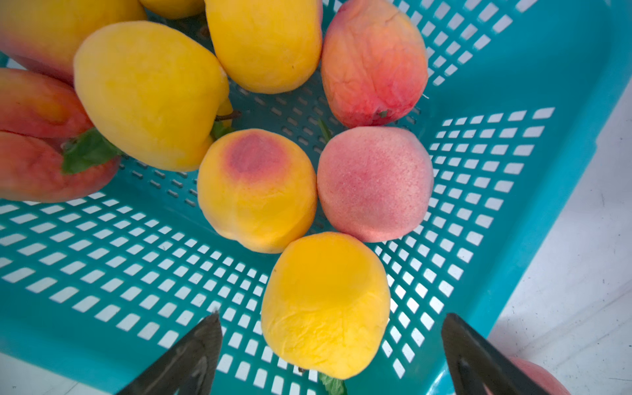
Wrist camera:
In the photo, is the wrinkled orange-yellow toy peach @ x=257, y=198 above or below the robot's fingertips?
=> The wrinkled orange-yellow toy peach @ x=257, y=198 appears above the robot's fingertips in the photo.
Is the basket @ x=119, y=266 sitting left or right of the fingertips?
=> From what I can see, left.
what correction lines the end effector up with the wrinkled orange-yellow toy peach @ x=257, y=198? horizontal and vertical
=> Move 0.038 m left and 0.033 m up to align with the wrinkled orange-yellow toy peach @ x=257, y=198.
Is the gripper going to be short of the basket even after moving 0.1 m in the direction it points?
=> nope
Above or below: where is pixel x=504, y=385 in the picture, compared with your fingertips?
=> Pixel x=504, y=385 appears below the fingertips in the picture.
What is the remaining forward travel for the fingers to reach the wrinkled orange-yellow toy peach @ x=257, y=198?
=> 0.047 m or so.
